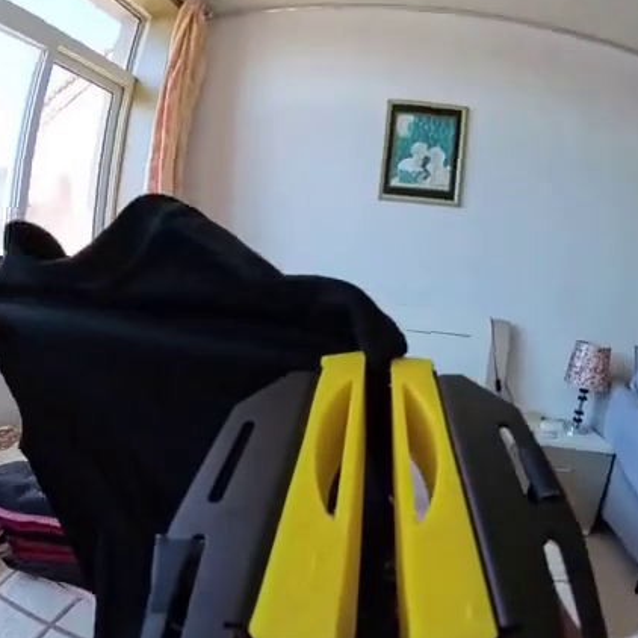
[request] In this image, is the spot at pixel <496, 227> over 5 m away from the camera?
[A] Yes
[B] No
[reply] [B]
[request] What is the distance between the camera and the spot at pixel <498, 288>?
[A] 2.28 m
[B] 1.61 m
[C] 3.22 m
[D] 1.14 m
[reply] [A]
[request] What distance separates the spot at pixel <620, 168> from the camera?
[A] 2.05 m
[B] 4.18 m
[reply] [A]
